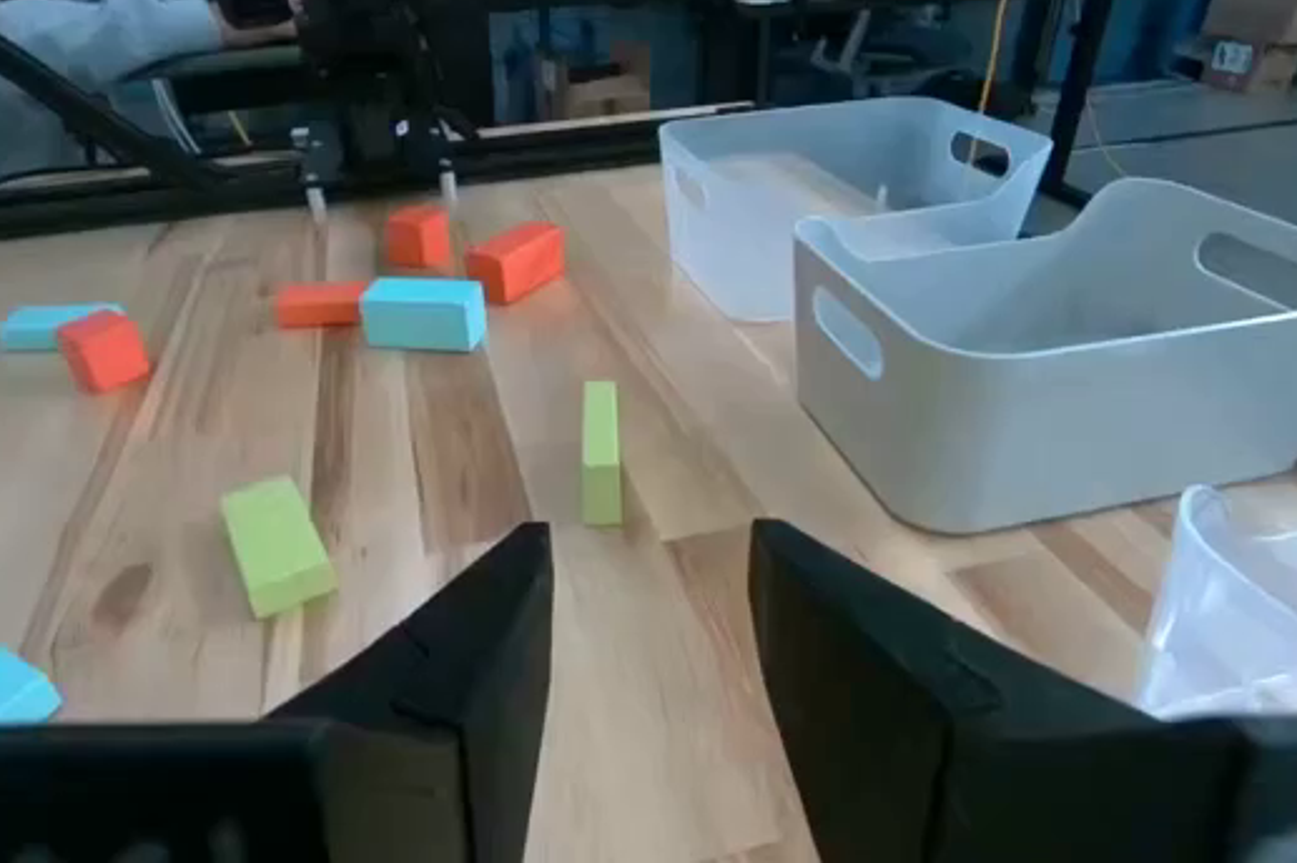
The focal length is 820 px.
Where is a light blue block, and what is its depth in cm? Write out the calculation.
Location: (422, 312)
Endpoints: (362, 314), (485, 314)
Apparent size = 485 - 362 = 123 px
Actual size ≈ 6.7 cm
Distance from the camera = focal length × actual size / apparent size = 820 × 6.7 / 123 = 44.7 cm
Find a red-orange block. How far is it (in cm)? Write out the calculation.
Location: (99, 339)
Endpoints: (90, 317), (117, 385)
Apparent size = √((117 - 90)² + (385 - 317)²) = 73 px
Actual size ≈ 3.8 cm
Distance from the camera = focal length × actual size / apparent size = 820 × 3.8 / 73 = 42.7 cm
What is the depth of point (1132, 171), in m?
3.284
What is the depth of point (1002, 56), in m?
3.653
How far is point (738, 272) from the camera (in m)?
0.447
